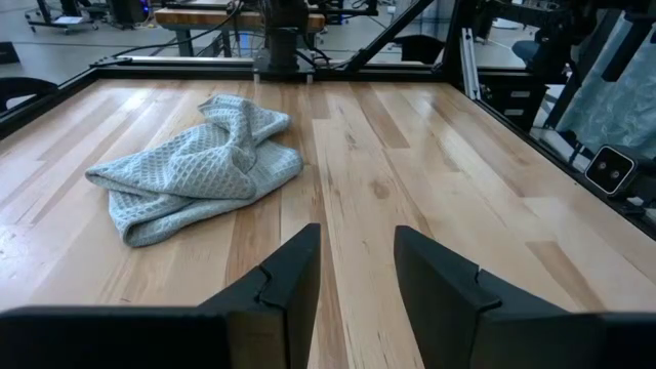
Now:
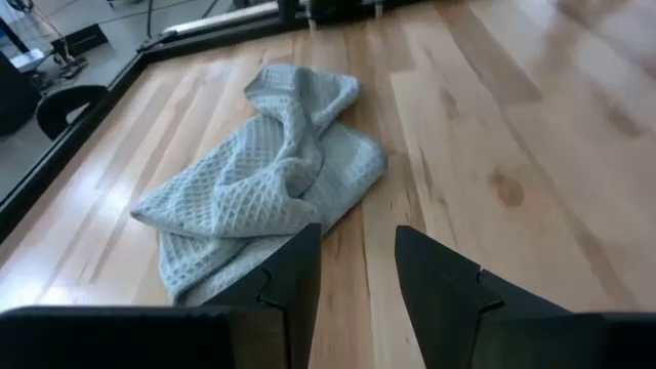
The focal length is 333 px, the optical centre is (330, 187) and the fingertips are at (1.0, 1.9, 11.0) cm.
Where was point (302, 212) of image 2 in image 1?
[240, 178]
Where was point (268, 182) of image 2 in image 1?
[218, 154]
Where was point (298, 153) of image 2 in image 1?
[241, 147]
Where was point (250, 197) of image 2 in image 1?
[203, 162]
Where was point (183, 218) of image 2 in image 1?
[139, 177]
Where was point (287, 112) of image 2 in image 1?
[235, 119]
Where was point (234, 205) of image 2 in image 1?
[188, 167]
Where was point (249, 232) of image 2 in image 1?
[195, 190]
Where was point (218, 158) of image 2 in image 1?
[173, 145]
